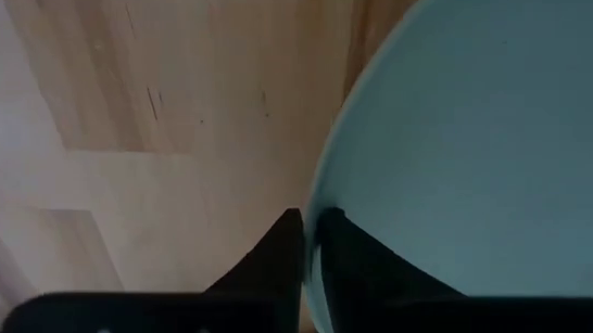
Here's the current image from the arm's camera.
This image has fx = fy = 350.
I'd like the distance from the camera to the point at <432, 240>.
about 132 millimeters
The point at <21, 131> is less than 240 millimeters from camera, true?
yes
What is the depth value of the point at <531, 240>?
about 134 millimeters
What's the camera's distance to the point at <288, 154>?
about 117 millimeters
